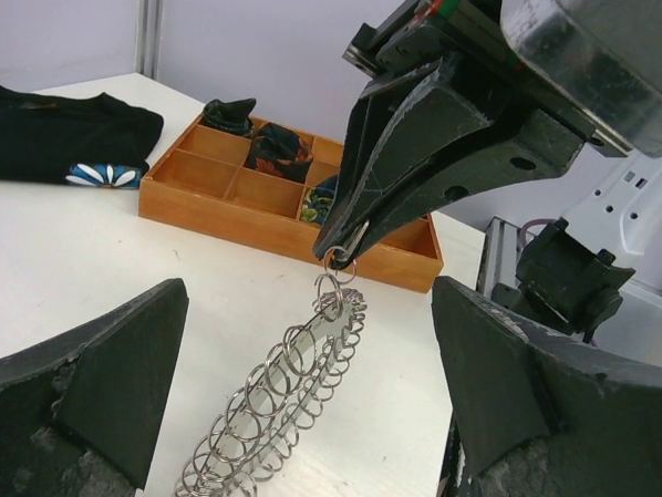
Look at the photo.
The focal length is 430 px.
(1) how far do I still have to push forward to be even with the wooden tray near 227,197
Solution: about 10.3 inches
(2) What's the sideways correction so the jaws line up with the wooden tray near 227,197?
Solution: 3.7 inches to the left
